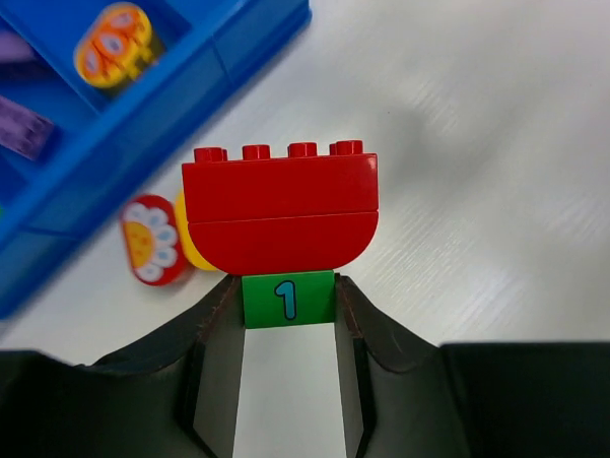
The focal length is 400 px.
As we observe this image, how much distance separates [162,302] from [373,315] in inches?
8.99

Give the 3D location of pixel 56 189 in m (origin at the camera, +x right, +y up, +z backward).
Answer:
(-0.139, 0.022, -0.222)

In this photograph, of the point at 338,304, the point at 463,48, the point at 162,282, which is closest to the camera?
the point at 338,304

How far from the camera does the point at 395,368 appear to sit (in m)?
0.06

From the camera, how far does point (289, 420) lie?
10.97 inches

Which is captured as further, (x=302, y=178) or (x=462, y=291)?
(x=462, y=291)

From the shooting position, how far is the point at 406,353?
0.07 metres

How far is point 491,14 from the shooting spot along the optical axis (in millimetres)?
308

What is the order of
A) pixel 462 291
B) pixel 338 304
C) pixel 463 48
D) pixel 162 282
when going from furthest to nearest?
pixel 463 48 → pixel 462 291 → pixel 162 282 → pixel 338 304

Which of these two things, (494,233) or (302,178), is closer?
(302,178)

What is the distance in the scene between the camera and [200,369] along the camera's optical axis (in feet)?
0.26

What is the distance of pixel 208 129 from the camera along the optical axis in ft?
1.00

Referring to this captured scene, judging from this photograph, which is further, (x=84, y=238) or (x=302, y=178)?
(x=84, y=238)

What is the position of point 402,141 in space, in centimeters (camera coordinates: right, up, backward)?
(7.3, 6.6, -29.9)

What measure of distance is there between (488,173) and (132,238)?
0.26 m

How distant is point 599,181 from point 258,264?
0.29m

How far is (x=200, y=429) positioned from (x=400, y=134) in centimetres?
26.4

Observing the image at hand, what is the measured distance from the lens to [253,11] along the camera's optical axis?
24.5 centimetres

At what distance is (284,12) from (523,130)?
195 millimetres

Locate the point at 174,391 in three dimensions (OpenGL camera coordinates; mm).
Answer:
(-22, -27, -66)

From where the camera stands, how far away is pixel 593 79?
0.30 metres

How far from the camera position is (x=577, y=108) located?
0.976ft

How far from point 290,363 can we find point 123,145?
18.2 centimetres
